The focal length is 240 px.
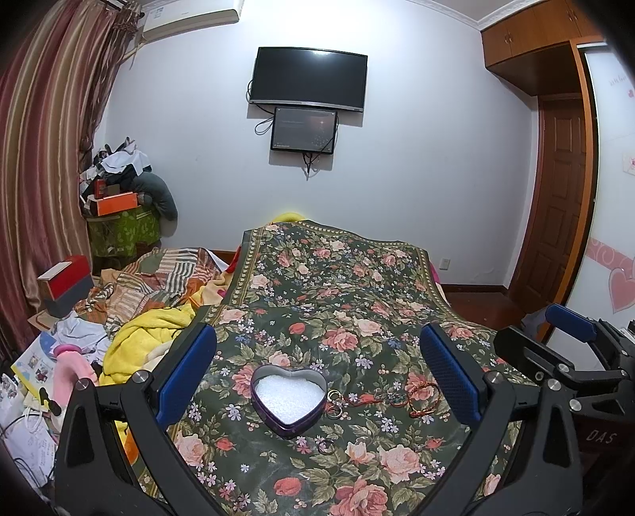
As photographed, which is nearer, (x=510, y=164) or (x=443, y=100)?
(x=443, y=100)

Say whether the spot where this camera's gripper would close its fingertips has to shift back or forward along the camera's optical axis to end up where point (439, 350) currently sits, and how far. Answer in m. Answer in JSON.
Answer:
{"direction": "back", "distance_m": 0.041}

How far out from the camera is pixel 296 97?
4.250 ft

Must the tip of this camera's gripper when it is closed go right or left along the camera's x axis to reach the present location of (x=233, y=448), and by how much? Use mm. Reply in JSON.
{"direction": "left", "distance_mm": 96}

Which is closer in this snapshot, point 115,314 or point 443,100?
point 115,314

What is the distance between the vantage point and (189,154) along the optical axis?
4.691 ft

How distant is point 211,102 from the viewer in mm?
1314

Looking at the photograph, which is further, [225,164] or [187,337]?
[225,164]

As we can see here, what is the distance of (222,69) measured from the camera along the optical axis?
1.229m

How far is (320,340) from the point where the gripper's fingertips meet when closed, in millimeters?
280

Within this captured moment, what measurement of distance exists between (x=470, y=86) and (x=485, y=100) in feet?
0.599

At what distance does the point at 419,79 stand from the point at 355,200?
1065mm

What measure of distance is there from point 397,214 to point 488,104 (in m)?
1.314

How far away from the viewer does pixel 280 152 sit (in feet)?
4.869

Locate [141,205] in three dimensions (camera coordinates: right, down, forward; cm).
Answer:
(-115.8, -32.9, 126.9)

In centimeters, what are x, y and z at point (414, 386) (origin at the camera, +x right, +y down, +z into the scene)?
(15.7, 21.2, 33.3)

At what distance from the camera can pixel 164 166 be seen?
4.709ft

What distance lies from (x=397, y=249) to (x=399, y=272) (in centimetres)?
13.7

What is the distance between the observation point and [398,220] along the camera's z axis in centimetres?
168.6

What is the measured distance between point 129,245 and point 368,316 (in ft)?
4.802

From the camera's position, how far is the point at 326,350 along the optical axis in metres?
0.371

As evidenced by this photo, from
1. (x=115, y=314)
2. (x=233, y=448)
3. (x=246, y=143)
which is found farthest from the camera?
(x=246, y=143)

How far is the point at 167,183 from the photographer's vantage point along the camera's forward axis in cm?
148.3

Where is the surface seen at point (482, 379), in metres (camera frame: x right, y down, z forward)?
(0.059, 0.044, 0.064)

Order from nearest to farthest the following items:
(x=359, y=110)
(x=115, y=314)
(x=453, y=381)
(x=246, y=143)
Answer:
(x=453, y=381) → (x=115, y=314) → (x=359, y=110) → (x=246, y=143)

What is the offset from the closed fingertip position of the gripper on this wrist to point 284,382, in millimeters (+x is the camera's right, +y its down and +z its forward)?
(-45, 137, 165)

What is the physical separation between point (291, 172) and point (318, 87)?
599mm
